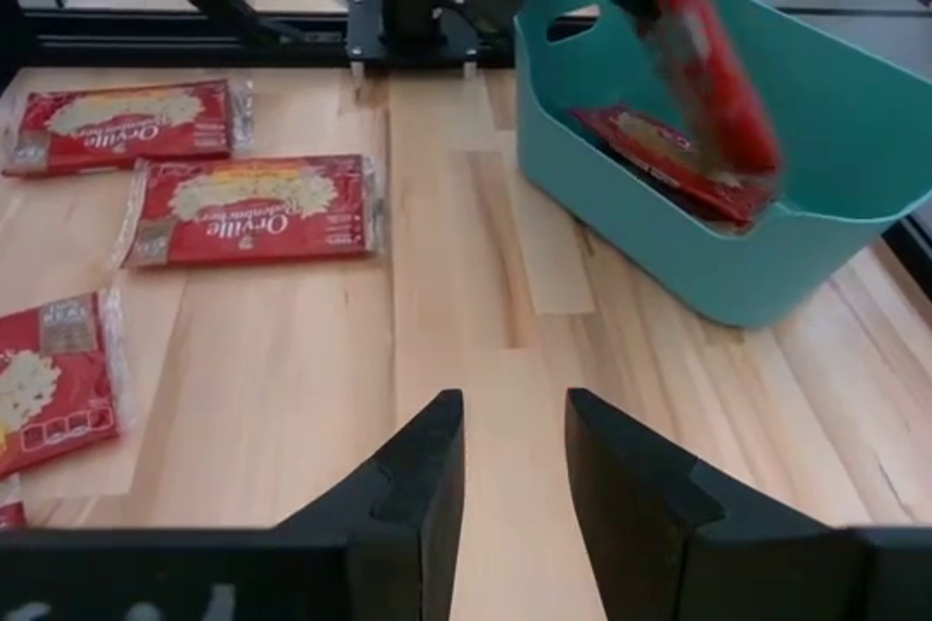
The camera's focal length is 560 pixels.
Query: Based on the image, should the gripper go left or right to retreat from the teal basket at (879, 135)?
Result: Left.
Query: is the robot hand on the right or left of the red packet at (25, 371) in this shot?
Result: Right.
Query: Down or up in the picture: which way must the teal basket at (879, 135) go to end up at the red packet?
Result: Down.
